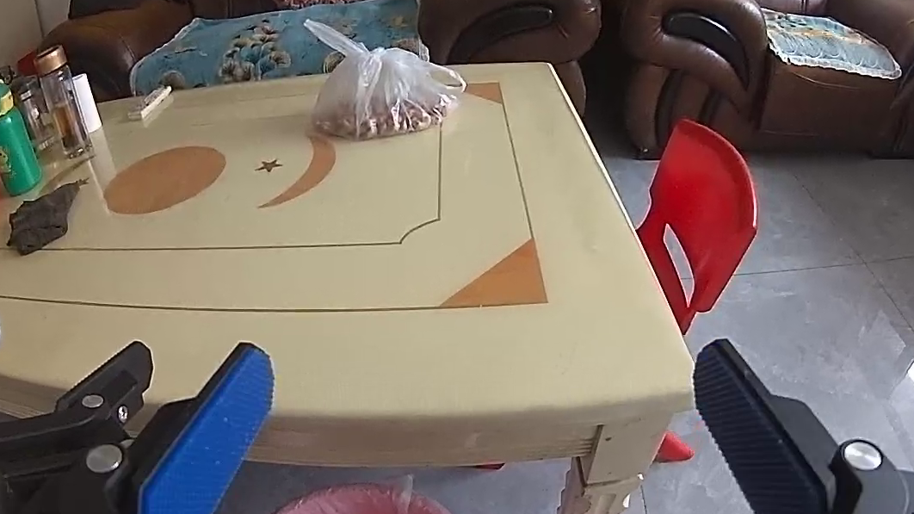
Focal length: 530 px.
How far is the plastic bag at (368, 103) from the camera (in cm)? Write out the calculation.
Physical size ≈ 14.1 cm
Edges: (358, 139), (386, 48)
Size in the image = sqrt((386 - 358)^2 + (139 - 48)^2) = 95 px
Distance = focal length * physical size / size in the image = 530 * 14.1 / 95 = 78.7 cm
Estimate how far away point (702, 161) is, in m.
0.71
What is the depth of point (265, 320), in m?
0.46
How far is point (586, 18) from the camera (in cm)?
133.6
